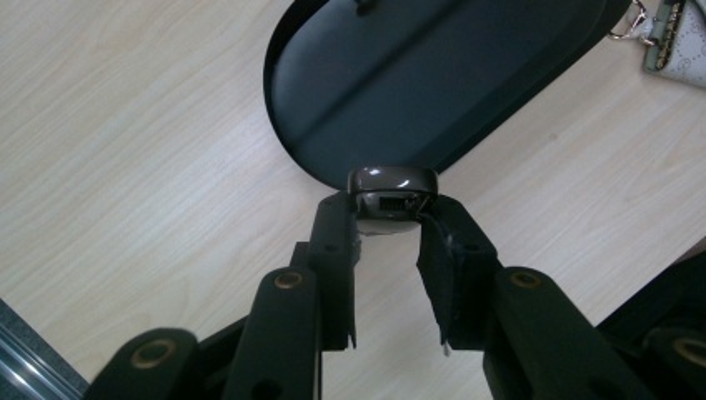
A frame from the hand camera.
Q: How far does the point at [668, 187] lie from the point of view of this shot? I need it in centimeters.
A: 29.6
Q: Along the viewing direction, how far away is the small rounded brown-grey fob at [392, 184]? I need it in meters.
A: 0.100
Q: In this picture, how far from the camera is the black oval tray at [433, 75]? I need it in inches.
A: 10.8
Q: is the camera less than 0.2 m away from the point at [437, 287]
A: Yes.
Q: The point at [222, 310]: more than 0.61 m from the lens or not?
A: No.
